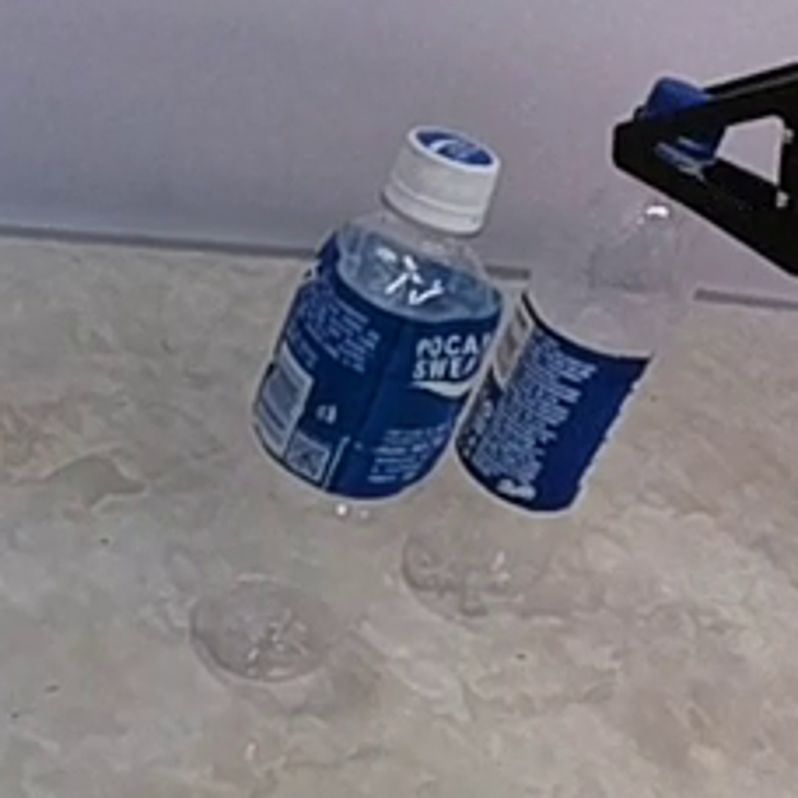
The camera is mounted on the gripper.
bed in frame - no
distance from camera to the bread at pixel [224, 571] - bread not found
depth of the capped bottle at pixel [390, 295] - 36.6 centimeters
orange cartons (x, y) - orange cartons not found
